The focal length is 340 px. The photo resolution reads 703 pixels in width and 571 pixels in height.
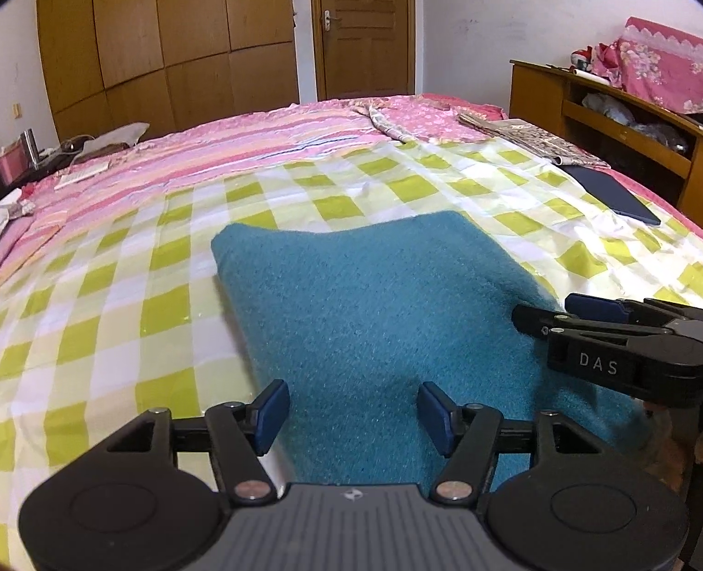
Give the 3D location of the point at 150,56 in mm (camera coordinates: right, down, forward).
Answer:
(-1204, -1412, 1470)

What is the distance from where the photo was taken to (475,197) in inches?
18.45

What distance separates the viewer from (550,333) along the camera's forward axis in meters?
0.150

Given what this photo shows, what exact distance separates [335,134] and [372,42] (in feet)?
7.828

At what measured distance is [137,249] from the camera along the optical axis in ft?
1.292

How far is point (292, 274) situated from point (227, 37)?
218.1 cm

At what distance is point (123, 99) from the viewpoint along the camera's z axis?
61.09 inches

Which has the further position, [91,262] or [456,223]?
[91,262]

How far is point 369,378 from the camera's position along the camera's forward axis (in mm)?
167

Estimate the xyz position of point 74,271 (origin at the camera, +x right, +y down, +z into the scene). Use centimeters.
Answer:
(-39.4, -2.8, 37.3)

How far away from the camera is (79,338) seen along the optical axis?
272 mm

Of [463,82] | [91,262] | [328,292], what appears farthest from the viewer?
[463,82]

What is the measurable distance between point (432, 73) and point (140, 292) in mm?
3102

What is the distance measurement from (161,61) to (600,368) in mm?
2354

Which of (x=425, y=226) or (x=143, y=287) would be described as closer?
(x=425, y=226)

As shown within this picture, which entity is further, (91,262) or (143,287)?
(91,262)

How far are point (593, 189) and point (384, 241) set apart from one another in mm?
542

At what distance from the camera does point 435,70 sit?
2.531 metres

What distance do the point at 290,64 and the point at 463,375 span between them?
2316 mm

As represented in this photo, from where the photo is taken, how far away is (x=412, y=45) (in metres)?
2.506

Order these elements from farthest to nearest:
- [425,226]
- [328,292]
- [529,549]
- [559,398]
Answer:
[425,226]
[328,292]
[559,398]
[529,549]

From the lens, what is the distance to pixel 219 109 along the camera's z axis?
6.159 feet

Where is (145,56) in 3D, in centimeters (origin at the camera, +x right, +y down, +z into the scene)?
(-123.1, -141.2, 145.5)
